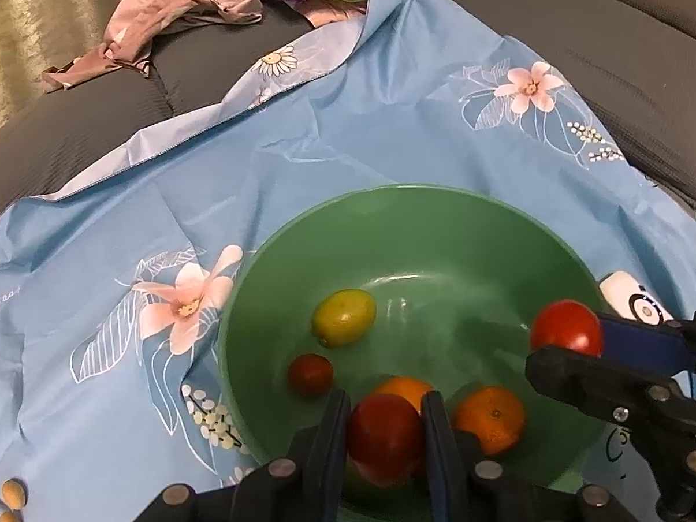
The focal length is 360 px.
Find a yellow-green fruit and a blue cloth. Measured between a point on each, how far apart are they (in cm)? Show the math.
Yellow-green fruit: pixel (345, 314), depth ≈ 22.7 cm
Blue cloth: pixel (95, 369), depth ≈ 20.6 cm
Difference in the image plane ≈ 21.0 cm
Depth difference = 22.7 - 20.6 = 2.1 cm
Straight-line distance = sqrt(difference in the image plane^2 + depth difference^2) = sqrt(21.0^2 + 2.1^2) = 21.1 cm
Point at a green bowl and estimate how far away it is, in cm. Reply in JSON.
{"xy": [457, 270], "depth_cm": 25.9}
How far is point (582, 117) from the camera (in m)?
0.403
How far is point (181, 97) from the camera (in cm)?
38.7
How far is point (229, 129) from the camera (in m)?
0.429
